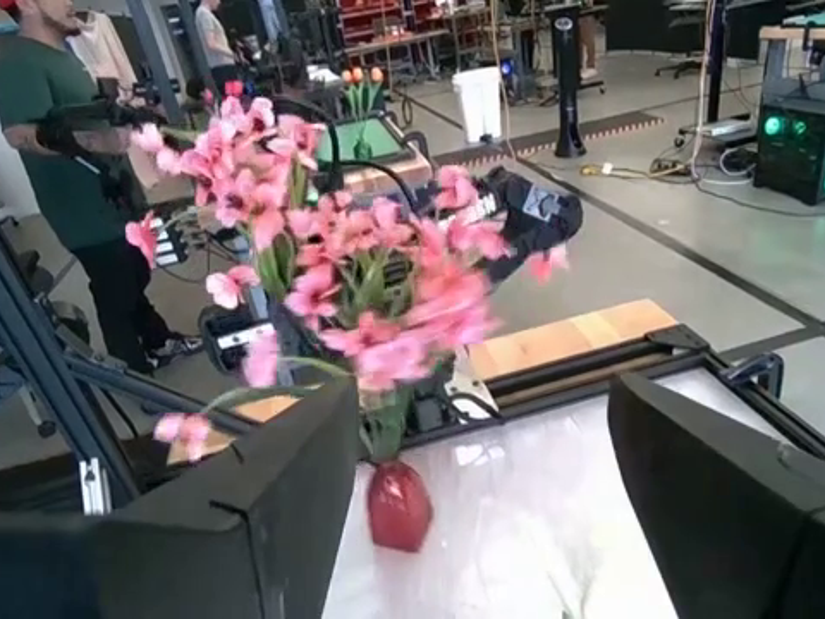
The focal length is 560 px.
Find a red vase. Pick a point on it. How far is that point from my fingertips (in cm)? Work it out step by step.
Where the fingertips would meet: at (480, 402), depth ≈ 10.9 cm
Red vase: at (392, 504), depth ≈ 54.8 cm
Forward = object depth - fingertip depth = 54.8 - 10.9 = 43.9 cm
Right of the fingertips ≈ -4.4 cm
Down from the fingertips ≈ 17.6 cm
Distance = √(forward² + right² + down²) = √(43.9² + (-4.4)² + 17.6²) = 47.5 cm
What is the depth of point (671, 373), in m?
0.725
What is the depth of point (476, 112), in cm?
534.7
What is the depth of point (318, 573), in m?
0.081
